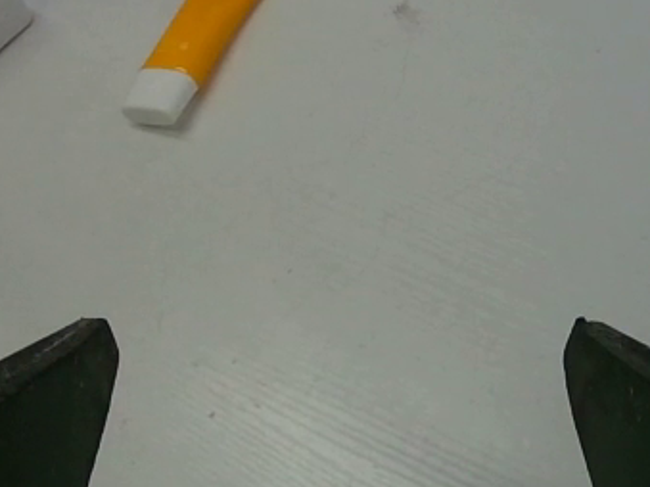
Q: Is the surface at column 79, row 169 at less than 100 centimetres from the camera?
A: yep
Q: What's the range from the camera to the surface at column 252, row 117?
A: 40.2 centimetres
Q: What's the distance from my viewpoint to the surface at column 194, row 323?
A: 34.9 centimetres
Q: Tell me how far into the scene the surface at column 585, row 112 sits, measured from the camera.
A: 37.3 centimetres
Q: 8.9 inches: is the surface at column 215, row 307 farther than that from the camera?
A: yep
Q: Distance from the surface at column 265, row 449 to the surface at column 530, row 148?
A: 18.9 centimetres
